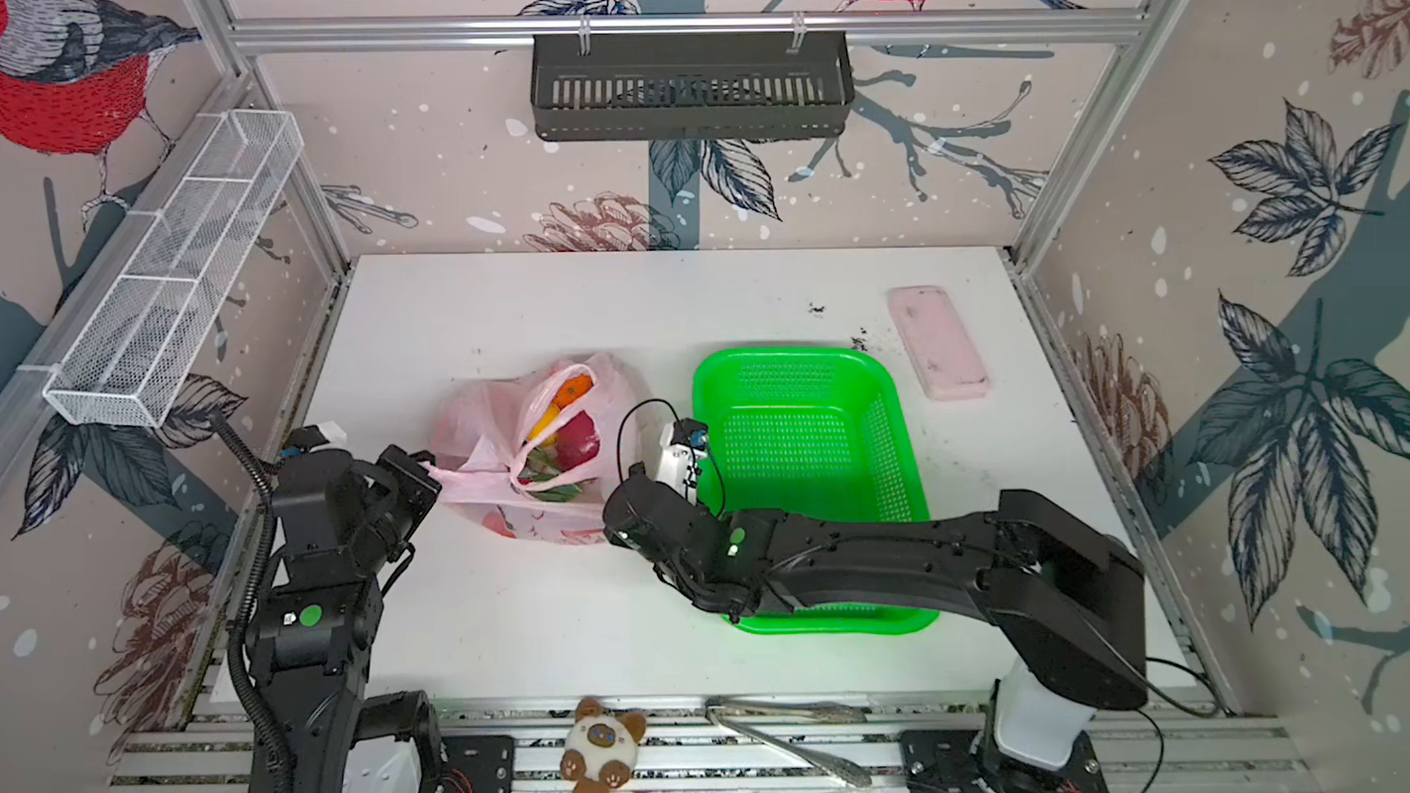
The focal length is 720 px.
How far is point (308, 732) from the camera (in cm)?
47.6
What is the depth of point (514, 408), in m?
0.942
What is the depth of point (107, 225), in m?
0.771
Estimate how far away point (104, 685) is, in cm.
74.4
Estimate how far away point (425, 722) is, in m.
0.667
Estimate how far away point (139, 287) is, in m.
0.758
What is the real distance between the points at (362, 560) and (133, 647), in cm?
40.9
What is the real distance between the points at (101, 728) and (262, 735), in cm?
42.9
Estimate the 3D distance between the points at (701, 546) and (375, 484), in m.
0.311
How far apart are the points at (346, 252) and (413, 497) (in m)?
0.732
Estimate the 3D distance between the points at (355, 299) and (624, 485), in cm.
74.6
